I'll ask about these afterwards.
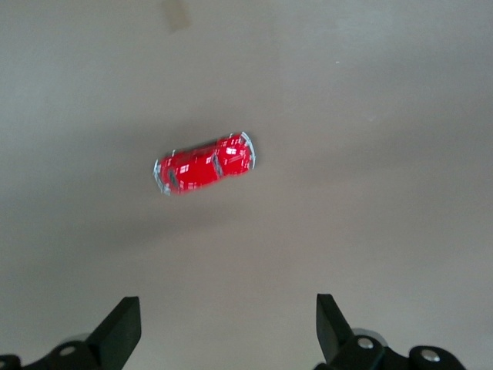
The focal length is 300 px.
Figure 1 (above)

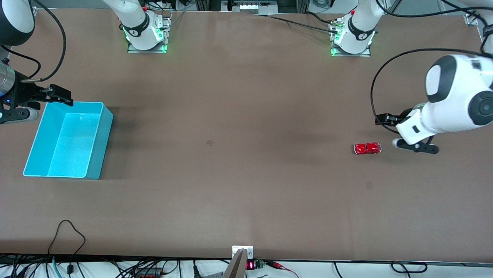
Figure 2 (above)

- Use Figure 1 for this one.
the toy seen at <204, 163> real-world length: 12.1 centimeters
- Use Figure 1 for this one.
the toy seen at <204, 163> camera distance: 32.4 centimeters
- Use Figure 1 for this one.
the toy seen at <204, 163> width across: 4.5 centimeters
